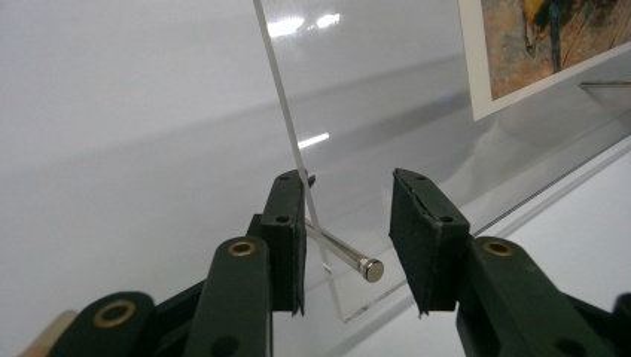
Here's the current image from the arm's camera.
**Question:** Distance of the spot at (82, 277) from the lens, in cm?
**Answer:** about 13.3 cm

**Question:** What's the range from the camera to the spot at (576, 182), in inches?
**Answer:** about 8.6 in

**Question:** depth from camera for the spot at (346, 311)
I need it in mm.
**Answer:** about 142 mm

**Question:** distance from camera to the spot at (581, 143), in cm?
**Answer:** about 24.5 cm

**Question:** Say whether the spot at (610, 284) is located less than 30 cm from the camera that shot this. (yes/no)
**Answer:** yes

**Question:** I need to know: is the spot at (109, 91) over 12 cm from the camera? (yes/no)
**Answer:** yes

